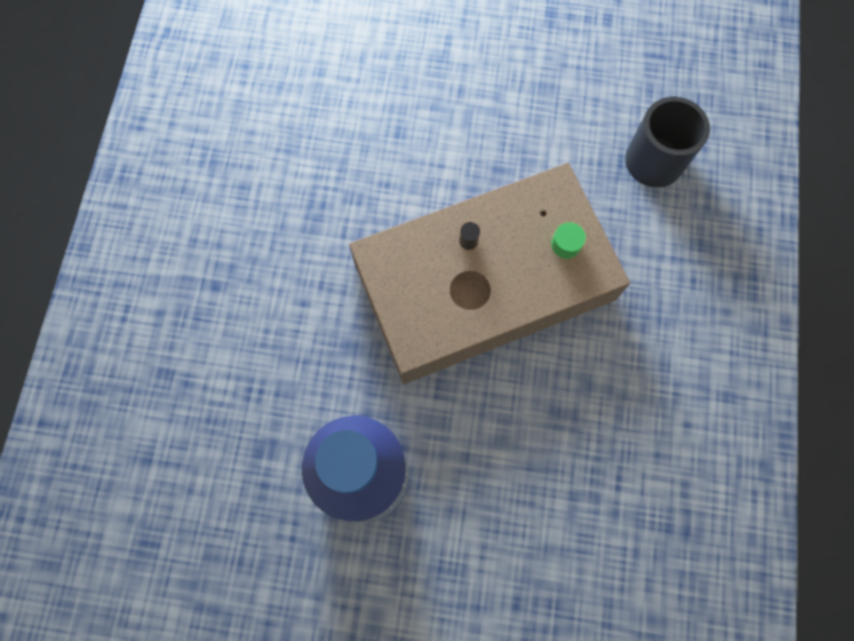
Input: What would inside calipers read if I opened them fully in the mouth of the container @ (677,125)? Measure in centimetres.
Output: 3.9
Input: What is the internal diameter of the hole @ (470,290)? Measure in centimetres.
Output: 2.8
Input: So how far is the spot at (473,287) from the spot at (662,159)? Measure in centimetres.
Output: 16.1
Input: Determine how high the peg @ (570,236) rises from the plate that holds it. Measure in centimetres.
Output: 1.4
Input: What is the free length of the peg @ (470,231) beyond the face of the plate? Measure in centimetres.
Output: 1.7
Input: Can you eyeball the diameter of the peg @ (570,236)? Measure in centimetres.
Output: 2.1
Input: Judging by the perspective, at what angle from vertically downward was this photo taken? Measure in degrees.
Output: 16
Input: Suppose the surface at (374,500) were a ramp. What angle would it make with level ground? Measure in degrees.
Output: 60
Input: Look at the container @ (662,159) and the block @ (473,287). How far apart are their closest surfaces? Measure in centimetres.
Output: 5.4
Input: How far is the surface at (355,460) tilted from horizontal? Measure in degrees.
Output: 0
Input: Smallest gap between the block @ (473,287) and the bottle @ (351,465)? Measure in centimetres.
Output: 3.9
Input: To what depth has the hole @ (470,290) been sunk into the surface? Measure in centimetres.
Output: 1.5
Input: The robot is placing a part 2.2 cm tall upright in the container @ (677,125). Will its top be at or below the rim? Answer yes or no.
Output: yes
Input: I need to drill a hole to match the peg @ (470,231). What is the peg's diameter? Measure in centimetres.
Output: 1.3
